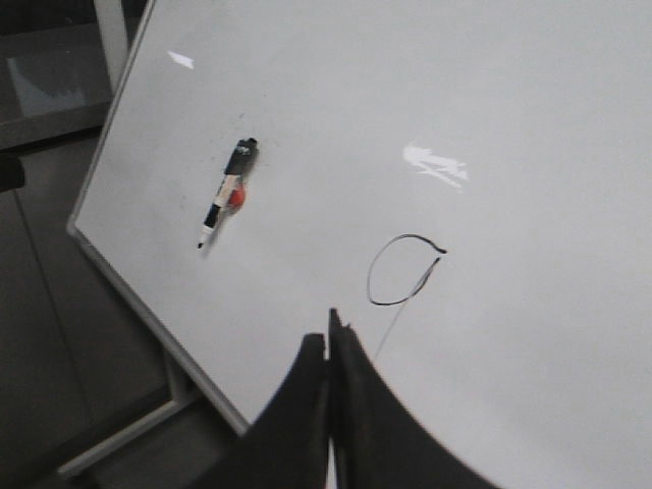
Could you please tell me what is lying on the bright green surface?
The surface is white, not green; a marker and a thin, looped cord-like object are on it.
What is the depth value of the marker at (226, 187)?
About 57.4 cm.
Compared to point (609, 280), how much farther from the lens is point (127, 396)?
About 89.2 cm.
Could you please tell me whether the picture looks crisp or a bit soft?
A bit soft and blurry.
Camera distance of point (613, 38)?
About 34.9 cm.
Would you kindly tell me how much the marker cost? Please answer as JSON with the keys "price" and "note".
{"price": null, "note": "The price can't be told from the photo."}
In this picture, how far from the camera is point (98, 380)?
About 114.7 cm.
